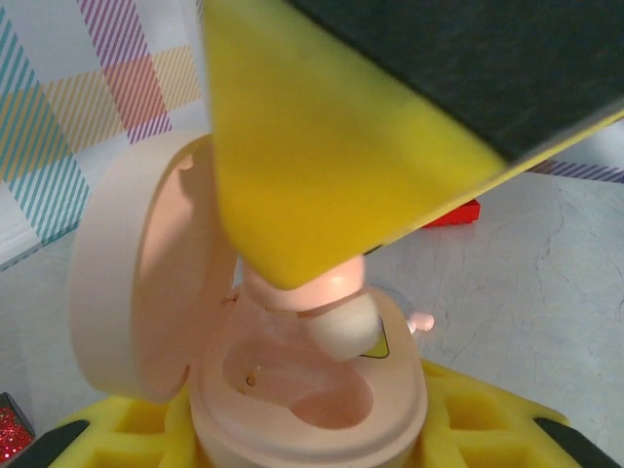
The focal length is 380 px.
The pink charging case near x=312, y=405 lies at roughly 2.3 inches from the camera.
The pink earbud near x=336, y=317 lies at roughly 2.5 inches from the camera.
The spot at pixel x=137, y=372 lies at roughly 1.9 inches from the camera.
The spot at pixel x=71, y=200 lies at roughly 20.1 inches from the camera.
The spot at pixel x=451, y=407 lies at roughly 2.6 inches from the camera.
